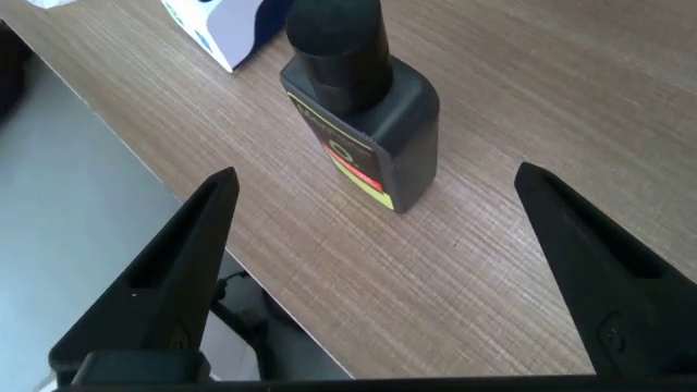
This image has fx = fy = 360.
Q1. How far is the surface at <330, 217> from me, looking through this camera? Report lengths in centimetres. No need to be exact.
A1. 23

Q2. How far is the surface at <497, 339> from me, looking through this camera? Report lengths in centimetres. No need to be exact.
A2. 19

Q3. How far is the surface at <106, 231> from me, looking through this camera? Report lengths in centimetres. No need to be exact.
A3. 111

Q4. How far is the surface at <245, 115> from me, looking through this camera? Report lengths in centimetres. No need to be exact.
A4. 27

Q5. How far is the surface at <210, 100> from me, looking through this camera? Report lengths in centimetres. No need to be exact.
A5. 28

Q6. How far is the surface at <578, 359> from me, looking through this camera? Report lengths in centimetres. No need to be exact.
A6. 18

